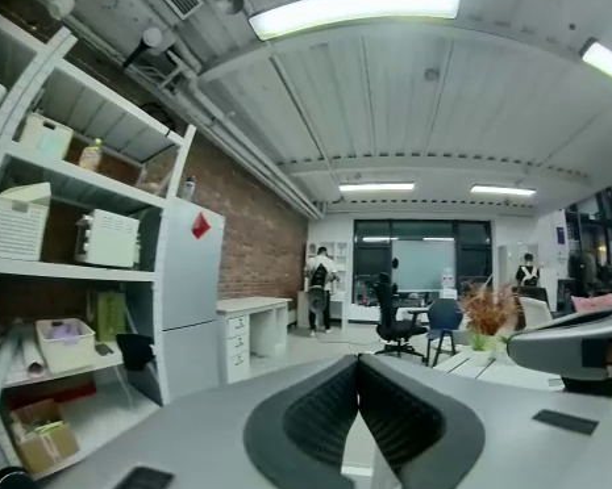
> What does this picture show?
It shows a bright indoor workspace with shelves, desks, chairs and a couple of people in the background, seen from behind a dark gripper.
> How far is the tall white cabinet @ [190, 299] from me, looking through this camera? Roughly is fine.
1.3 meters.
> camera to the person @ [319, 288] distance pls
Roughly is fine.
3.3 meters.
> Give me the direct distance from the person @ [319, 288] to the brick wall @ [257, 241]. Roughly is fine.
1.3 meters.
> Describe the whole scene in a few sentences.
A wide-angle view shows an office-like room with a white ribbed ceiling, bright strip lights and a brick wall. Shelves holding bins and a boxy appliance stand on the left beside a tall, pale fridge-like unit with a red diamond decoration, while desks, chairs and a reddish-brown plant fill the middle and right. Two people are in the background, and dark gripper fingers are in the foreground.
